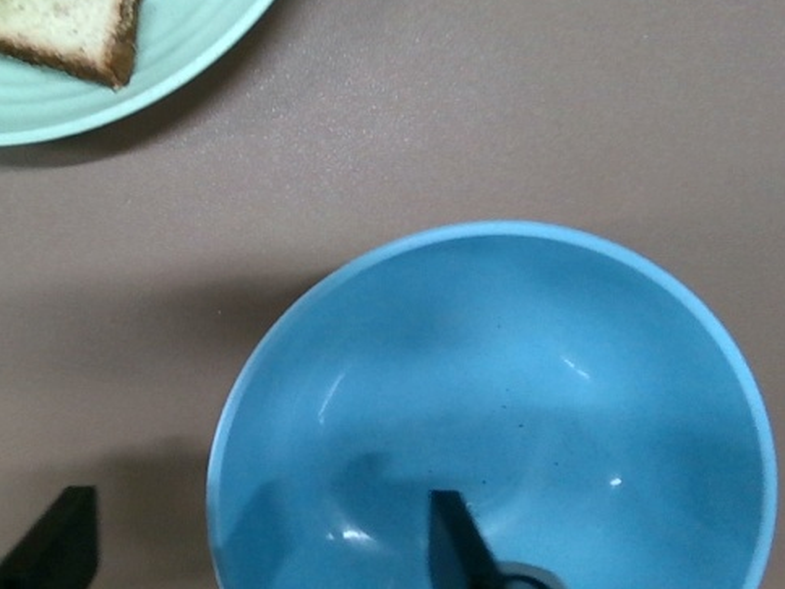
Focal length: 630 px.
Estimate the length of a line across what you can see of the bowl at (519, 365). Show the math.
Real span ≈ 12.8 cm
Edges: (213, 447), (767, 424)
Span in the image = √((767 − 213)² + (447 − 424)²) = 554 px
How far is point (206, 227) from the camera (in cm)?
19.2
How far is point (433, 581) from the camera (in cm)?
14.3
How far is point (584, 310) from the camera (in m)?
0.162
